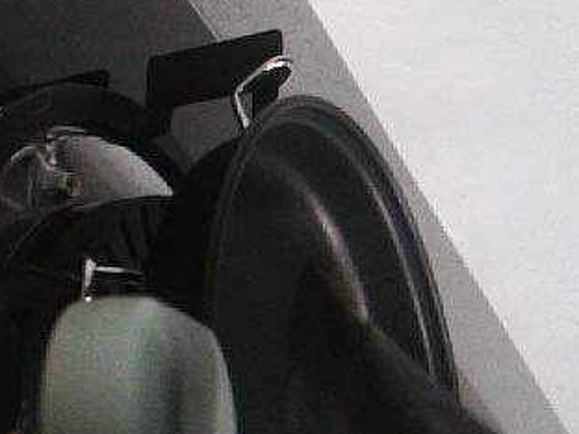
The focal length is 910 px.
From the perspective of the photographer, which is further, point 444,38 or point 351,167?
point 444,38

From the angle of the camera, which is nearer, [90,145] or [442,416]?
[442,416]

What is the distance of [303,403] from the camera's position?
0.120 metres

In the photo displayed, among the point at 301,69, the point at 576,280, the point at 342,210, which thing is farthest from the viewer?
the point at 576,280

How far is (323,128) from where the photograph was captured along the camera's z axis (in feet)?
0.873

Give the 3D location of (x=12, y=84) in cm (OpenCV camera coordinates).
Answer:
(-8.2, -3.9, 26.2)

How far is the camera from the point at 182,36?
0.360m

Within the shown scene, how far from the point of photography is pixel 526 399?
0.878m

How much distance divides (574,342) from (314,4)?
0.472 meters

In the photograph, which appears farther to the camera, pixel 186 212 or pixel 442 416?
pixel 186 212

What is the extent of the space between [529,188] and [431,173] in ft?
0.214

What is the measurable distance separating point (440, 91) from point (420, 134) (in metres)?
0.047

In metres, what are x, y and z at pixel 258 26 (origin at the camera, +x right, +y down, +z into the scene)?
(-0.014, -0.092, 0.435)

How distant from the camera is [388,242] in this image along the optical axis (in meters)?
0.309

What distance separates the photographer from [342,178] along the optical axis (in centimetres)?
28.8

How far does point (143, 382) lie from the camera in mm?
96

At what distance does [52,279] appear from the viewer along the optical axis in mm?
170

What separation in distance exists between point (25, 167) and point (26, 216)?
0.052 feet

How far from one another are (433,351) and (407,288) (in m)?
0.023

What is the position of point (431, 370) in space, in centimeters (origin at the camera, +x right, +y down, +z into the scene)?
(4.7, 5.1, 31.8)

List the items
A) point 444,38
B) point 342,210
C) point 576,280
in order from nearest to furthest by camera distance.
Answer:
1. point 342,210
2. point 444,38
3. point 576,280

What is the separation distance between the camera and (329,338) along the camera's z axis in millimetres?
113

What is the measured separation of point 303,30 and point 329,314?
39.2 cm
